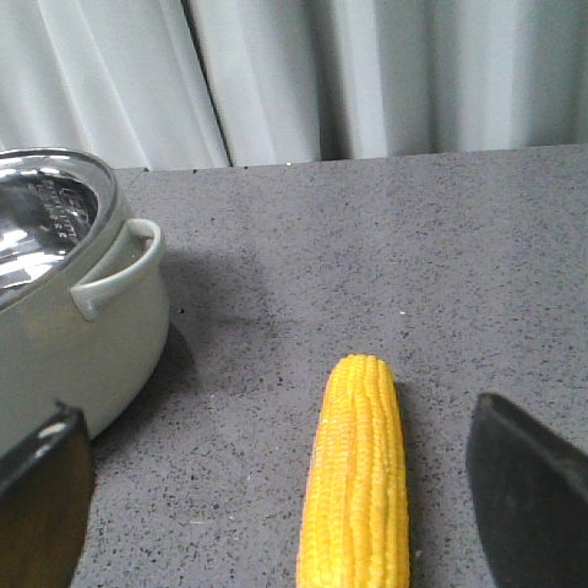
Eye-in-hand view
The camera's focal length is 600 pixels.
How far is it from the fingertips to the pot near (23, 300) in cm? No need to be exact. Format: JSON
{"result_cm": 24}

